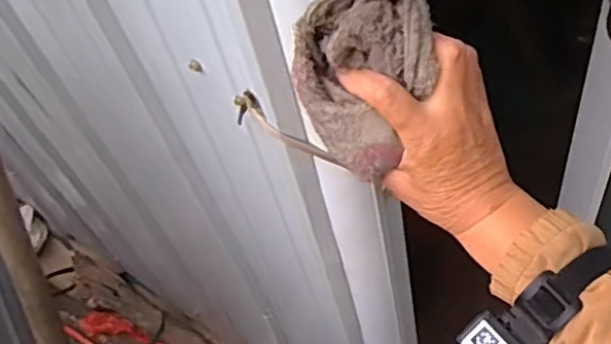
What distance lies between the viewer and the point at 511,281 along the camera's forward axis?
0.42 m

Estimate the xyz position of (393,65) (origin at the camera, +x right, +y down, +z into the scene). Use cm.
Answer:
(5.8, -6.8, 42.8)

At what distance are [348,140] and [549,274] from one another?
6.42 inches

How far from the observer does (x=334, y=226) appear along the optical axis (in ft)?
2.14

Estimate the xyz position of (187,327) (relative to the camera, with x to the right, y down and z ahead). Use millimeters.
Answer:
(-267, 365, 1587)

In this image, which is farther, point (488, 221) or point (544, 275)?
point (488, 221)

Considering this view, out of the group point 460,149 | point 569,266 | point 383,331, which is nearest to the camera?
point 569,266

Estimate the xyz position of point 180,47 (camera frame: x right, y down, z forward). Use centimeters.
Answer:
(-10.3, -10.5, 62.0)

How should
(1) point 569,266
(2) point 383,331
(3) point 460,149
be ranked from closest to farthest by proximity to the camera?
1. (1) point 569,266
2. (3) point 460,149
3. (2) point 383,331

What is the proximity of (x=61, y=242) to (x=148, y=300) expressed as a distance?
1.131 feet

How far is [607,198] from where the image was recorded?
32.55 inches

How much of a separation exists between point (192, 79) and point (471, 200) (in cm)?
30.4

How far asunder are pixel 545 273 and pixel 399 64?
0.17 metres

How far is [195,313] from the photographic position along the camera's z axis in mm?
1562

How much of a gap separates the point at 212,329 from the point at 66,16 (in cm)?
97.2

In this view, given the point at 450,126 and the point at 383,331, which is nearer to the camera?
the point at 450,126

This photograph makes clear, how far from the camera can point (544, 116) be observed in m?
1.46

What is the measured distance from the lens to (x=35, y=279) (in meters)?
0.84

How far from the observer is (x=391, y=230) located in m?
0.68

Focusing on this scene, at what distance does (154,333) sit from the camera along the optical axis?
1590 millimetres

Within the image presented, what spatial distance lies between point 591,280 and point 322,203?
0.950ft

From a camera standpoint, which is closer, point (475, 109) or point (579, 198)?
point (475, 109)

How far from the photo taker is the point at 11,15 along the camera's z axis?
0.85 meters
